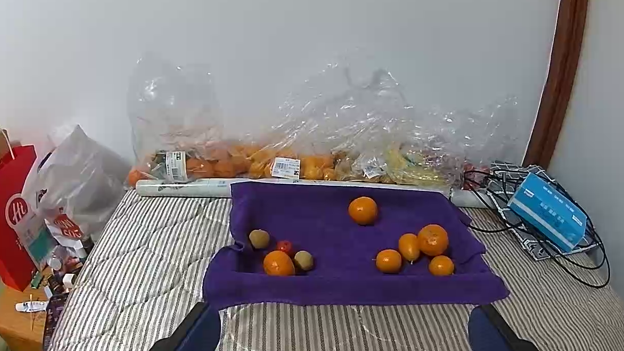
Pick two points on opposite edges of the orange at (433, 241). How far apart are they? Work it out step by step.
True size ≈ 4.2 cm
Edge pixels: (430, 224), (436, 255)
Size in the image = √((436 − 430)² + (255 − 224)²) = 32 px
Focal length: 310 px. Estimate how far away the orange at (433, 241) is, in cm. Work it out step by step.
Distance from the camera = focal length × true size / size in the image = 310 × 4.2 / 32 = 40.7 cm
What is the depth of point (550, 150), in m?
0.701
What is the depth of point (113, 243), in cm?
39.1
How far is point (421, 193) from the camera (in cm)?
53.2
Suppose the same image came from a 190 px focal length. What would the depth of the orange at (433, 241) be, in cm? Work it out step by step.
Distance from the camera = focal length × true size / size in the image = 190 × 4.2 / 32 = 24.9 cm
